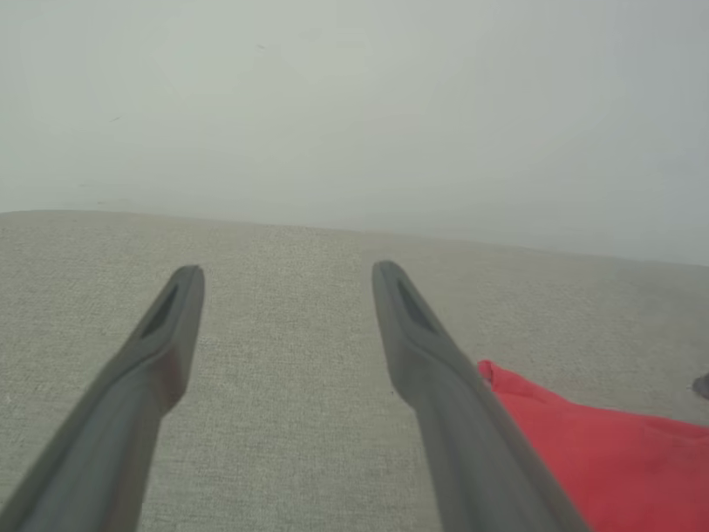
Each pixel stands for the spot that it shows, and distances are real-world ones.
Straight-line distance, the spot at (119, 78) to the spot at (64, 74): 7.9 cm.
The spot at (214, 489) has a depth from the camera of 22.2 cm.
The spot at (64, 74) has a depth from the camera of 54.5 cm.
Measured from the camera, the spot at (389, 196) is 68.5 cm away.
